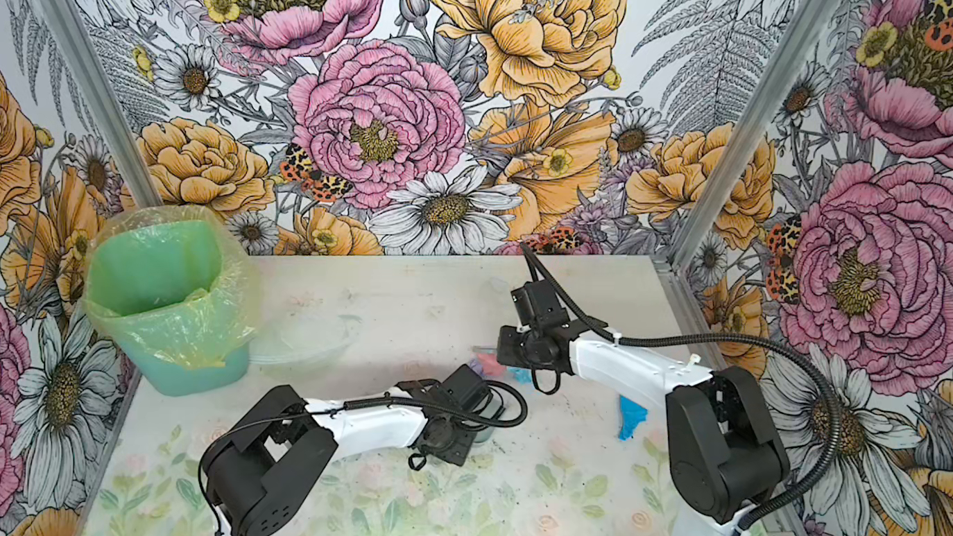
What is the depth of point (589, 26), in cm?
88.2
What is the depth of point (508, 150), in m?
1.051
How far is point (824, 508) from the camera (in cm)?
86.3
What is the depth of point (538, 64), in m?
0.924
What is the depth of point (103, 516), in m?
0.853
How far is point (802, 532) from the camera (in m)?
0.902
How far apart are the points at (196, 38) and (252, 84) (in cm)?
11.0
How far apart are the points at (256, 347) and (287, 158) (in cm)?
38.7
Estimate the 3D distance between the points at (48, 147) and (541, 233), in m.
0.962
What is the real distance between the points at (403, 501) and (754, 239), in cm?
83.1
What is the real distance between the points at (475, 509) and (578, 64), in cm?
78.9
